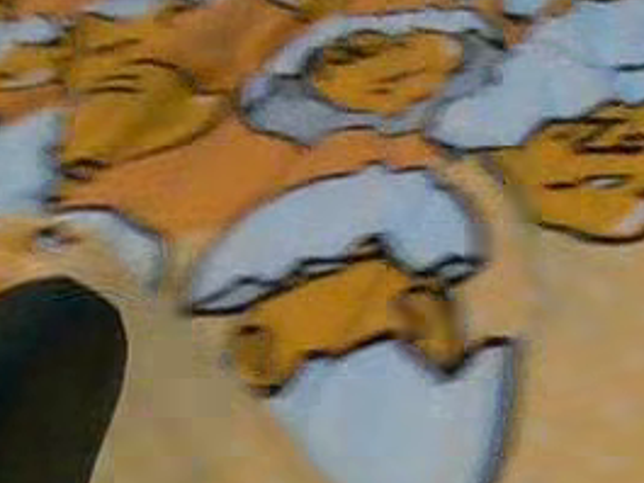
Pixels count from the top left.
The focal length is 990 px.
The spot at [23, 246] or the spot at [596, 423], farther from camera? -> the spot at [23, 246]
Okay, the spot at [222, 416] versus the spot at [528, 47]: which one's closer to the camera? -> the spot at [222, 416]
Depth to the spot at [156, 309], please. -> 0.394 metres
